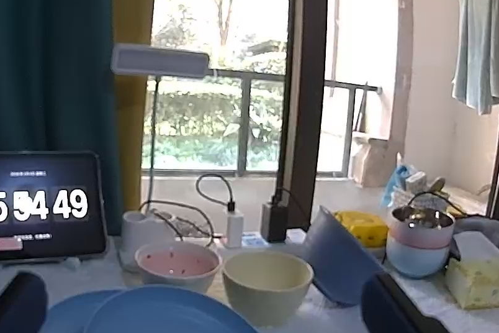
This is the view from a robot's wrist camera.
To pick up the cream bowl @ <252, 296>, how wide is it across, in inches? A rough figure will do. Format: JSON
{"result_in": 4}
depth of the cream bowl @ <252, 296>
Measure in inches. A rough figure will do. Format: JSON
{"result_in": 17}
